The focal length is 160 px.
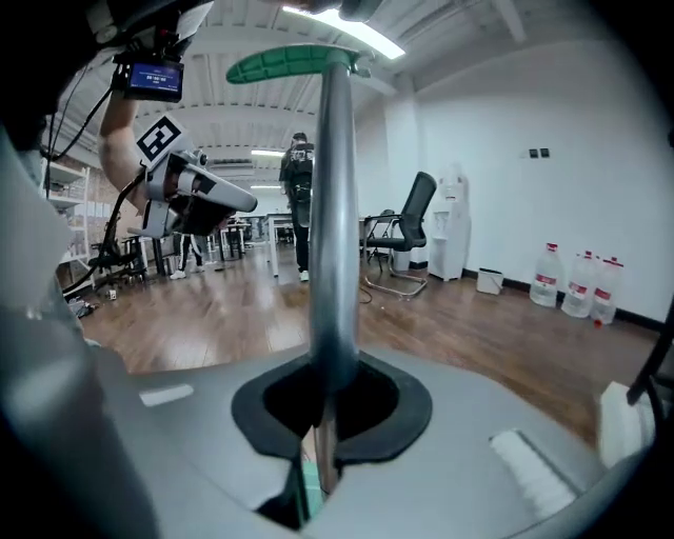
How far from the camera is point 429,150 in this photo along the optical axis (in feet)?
5.215

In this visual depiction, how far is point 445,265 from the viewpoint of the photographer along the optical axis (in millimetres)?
1453

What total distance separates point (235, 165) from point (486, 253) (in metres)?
5.715

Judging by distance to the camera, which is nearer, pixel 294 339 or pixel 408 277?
pixel 294 339

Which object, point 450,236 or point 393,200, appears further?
point 393,200

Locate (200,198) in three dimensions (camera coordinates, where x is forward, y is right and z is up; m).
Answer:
(0.154, -0.174, 0.084)

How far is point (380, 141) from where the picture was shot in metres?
2.181

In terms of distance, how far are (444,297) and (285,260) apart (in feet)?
7.885

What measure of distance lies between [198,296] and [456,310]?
2087mm

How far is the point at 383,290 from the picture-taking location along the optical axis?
132.0cm

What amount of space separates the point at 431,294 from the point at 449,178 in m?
1.198

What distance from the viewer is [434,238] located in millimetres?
1564

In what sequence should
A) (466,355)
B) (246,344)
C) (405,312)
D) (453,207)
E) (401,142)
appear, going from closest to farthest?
1. (466,355)
2. (246,344)
3. (405,312)
4. (453,207)
5. (401,142)

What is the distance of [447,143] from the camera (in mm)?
1385

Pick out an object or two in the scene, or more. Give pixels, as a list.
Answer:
- grip (295,62)

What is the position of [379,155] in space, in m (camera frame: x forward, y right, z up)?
(2.273, 0.662, 1.807)

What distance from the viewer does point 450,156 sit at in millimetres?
1407

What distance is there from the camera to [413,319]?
0.874m
